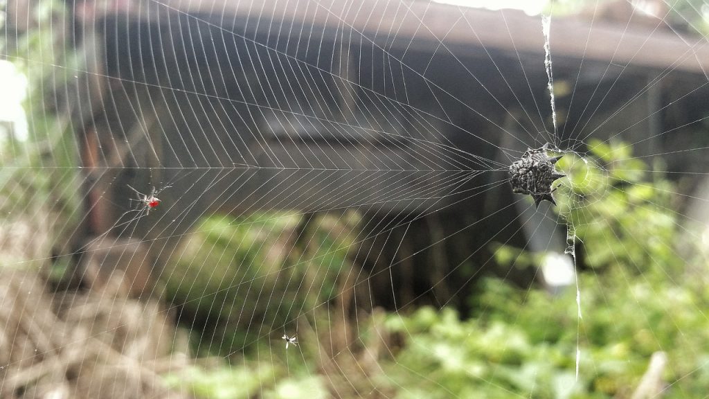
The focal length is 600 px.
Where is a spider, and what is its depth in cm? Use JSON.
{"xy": [535, 174], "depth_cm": 12.3}
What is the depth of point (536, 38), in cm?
15.1
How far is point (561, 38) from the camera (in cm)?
15.4
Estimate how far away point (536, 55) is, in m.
0.156
